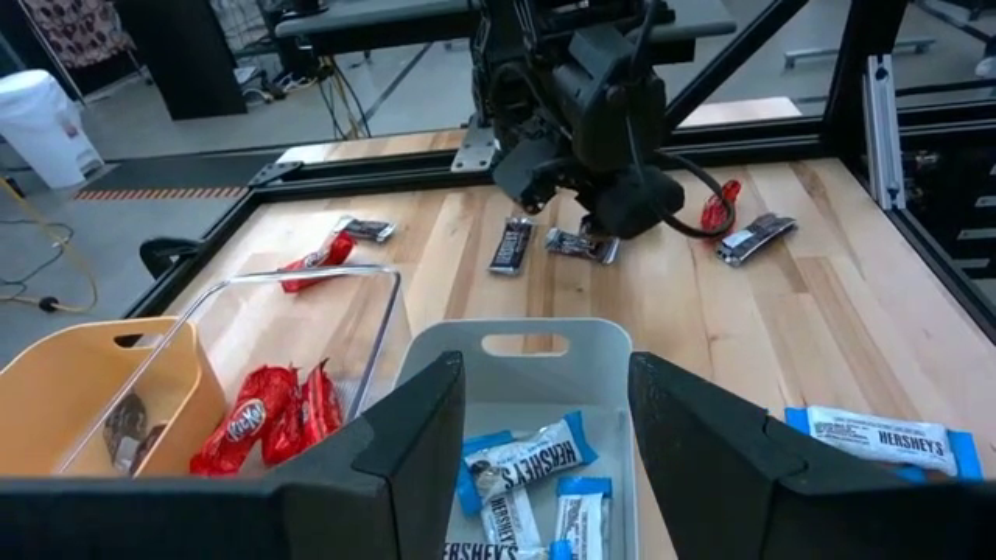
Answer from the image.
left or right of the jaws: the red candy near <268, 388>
left
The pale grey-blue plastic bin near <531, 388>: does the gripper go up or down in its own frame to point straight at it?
down
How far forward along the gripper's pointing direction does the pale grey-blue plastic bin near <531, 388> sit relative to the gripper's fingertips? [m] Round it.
0.21 meters
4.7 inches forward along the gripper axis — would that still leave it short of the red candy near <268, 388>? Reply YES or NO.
YES
